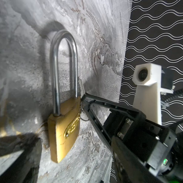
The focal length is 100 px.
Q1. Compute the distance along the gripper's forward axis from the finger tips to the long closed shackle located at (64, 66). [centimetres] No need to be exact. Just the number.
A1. 5

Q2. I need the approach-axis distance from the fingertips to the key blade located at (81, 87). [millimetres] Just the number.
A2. 75

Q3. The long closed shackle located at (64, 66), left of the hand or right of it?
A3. left

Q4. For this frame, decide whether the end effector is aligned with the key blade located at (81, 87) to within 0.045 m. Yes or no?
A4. yes

